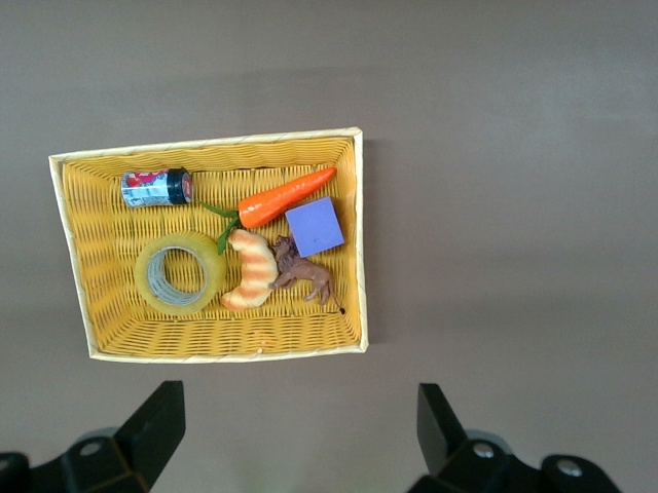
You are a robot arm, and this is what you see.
> A guess about which side of the tape the brown animal toy is on turned out incorrect. Which side was guessed, right or left?
[1] right [2] left
[2] left
> Which side, right or left, should the arm veer to deliberately nudge the tape?
[1] left [2] right
[1] left
> If this photo were rotated 180 degrees, which would then sit nearer the bottom edge, the tape or the carrot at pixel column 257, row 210?
[1] the carrot [2] the tape
[1] the carrot
